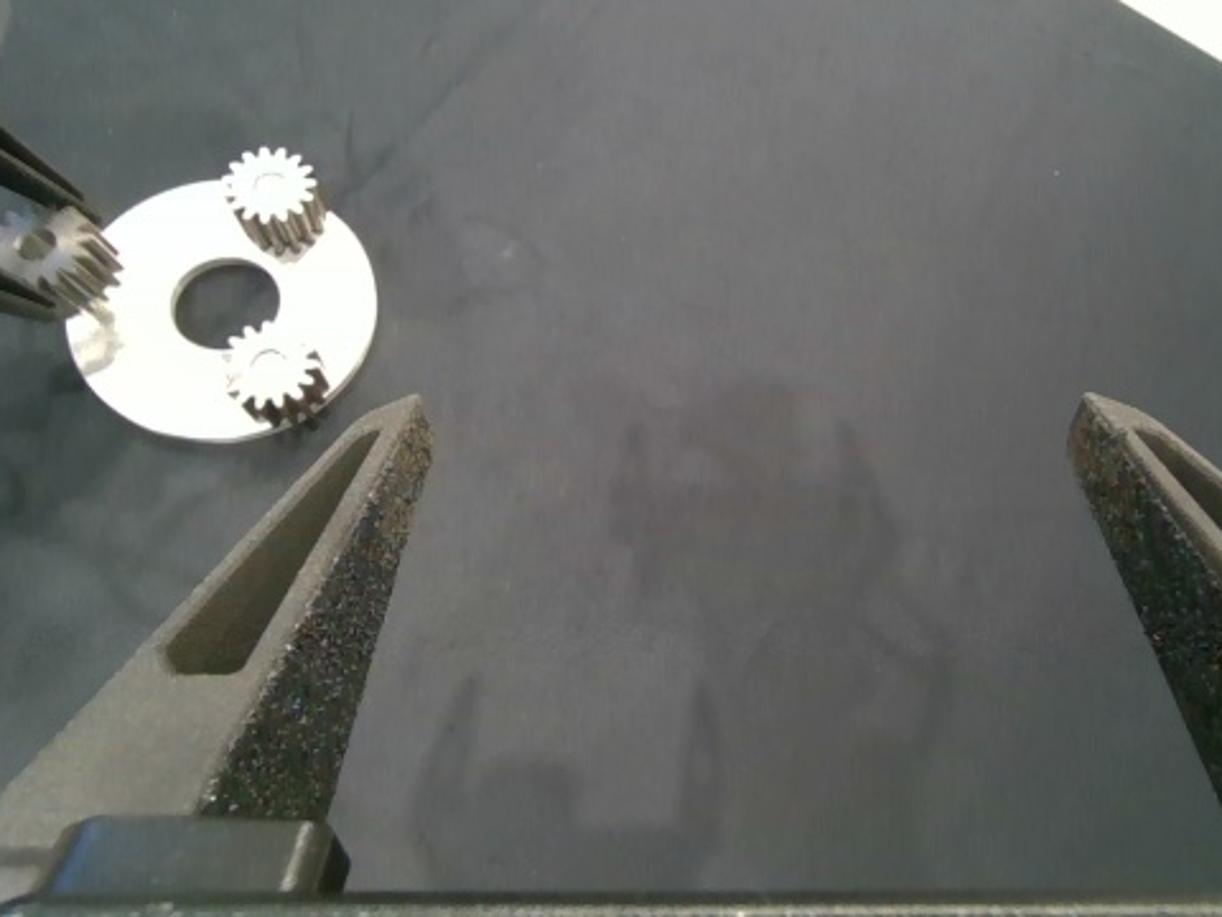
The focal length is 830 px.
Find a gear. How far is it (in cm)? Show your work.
Location: (273, 194)
Endpoints: (260, 154), (292, 251)
Span in the image = √((292 - 260)² + (251 - 154)²) = 102 px
Real span ≈ 4.6 cm
Distance = focal length · real span / span in the image = 830 · 4.6 / 102 = 37.4 cm
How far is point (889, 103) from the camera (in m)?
0.507
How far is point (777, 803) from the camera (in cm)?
36.9
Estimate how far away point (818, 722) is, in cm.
38.4
